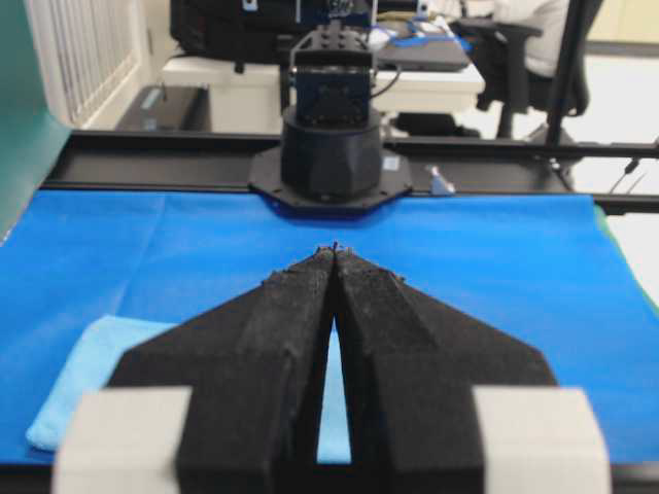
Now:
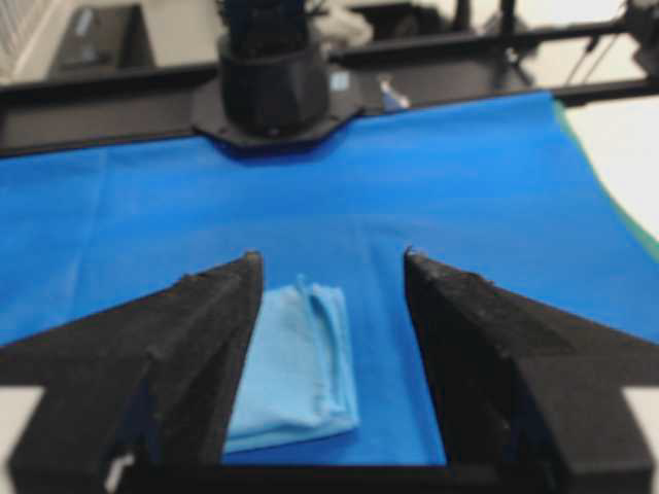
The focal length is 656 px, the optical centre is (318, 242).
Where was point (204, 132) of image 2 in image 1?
[259, 190]
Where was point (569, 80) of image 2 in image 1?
[613, 190]
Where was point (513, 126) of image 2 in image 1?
[553, 221]
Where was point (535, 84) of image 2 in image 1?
[577, 190]
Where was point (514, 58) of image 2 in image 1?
[557, 166]
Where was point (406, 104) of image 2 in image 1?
[452, 190]
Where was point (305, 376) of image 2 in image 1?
[335, 412]
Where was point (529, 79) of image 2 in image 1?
[571, 186]
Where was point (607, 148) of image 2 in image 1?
[644, 252]
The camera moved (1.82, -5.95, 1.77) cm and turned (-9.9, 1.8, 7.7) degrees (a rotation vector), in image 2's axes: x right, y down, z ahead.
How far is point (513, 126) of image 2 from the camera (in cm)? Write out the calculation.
Match in image 1: (553, 221)
Lens distortion: small
With the camera's turn undone = (553, 221) rotated by (9.9, -1.8, -7.7) degrees = (523, 76)
Shift in y = 76 - 126 = -50 px
Pixels from centre = 76 - 242 = -166 px
Depth = (focal length × move down - pixels from centre × move ahead) / shift = (656 × (-5.95) - (-166) × 1.77) / (-50) = (-3903.2 - (-293.82)) / (-50) = -3609.38 / (-50) = 72.2 cm
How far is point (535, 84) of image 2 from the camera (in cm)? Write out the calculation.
Match in image 1: (577, 190)
Lens distortion: small
With the camera's turn undone = (577, 190) rotated by (9.9, -1.8, -7.7) degrees = (545, 41)
Shift in y = 41 - 84 = -43 px
Pixels from centre = 41 - 242 = -201 px
Depth = (focal length × move down - pixels from centre × move ahead) / shift = (656 × (-5.95) - (-201) × 1.77) / (-43) = (-3903.2 - (-355.77)) / (-43) = -3547.43 / (-43) = 82.5 cm
